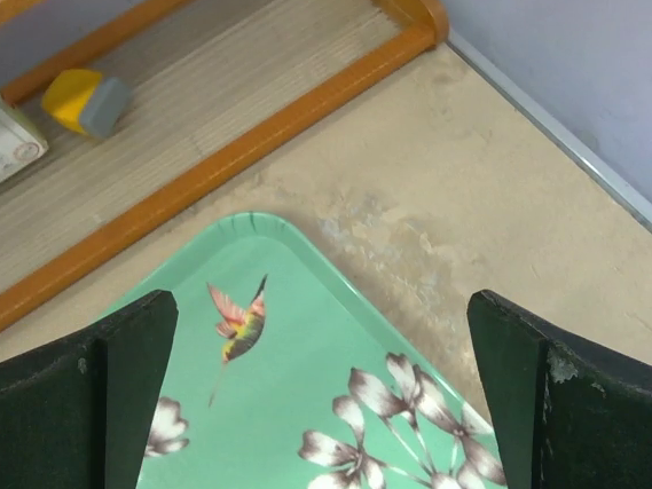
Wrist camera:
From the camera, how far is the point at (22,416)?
It's 7.5 centimeters away.
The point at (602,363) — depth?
9.0 centimeters or so.
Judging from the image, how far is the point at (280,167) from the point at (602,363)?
Best guess: 28.3 centimeters.
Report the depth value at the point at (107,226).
Depth: 32.8 centimeters.
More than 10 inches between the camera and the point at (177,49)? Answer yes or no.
Yes
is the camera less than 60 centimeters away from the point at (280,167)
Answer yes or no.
Yes
